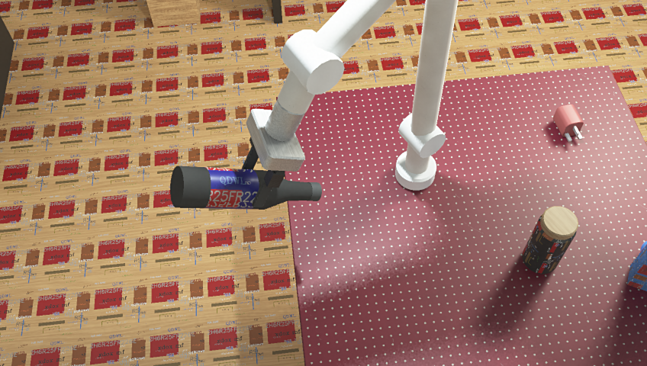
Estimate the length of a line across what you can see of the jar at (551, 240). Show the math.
True span: about 5.9 cm
Edge pixels: (532, 231), (566, 248)
Span in the image = sqrt((566 - 532)^2 + (248 - 231)^2) = 38 px
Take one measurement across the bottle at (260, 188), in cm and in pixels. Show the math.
True span: about 23.5 cm
Edge pixels: (170, 186), (321, 190)
Span in the image = sqrt((321 - 170)^2 + (190 - 186)^2) = 151 px
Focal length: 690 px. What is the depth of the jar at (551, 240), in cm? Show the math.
Distance from the camera = focal length * true span / span in the image = 690 * 5.9 / 38 = 107.1 cm
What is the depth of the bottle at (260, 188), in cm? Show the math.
Distance from the camera = focal length * true span / span in the image = 690 * 23.5 / 151 = 107.4 cm
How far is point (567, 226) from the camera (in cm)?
109.6
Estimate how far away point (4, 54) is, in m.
2.338
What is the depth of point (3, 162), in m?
2.155
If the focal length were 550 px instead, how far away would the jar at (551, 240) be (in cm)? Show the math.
Distance from the camera = focal length * true span / span in the image = 550 * 5.9 / 38 = 85.4 cm
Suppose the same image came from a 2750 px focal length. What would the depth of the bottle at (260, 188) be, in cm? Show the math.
Distance from the camera = focal length * true span / span in the image = 2750 * 23.5 / 151 = 428.0 cm
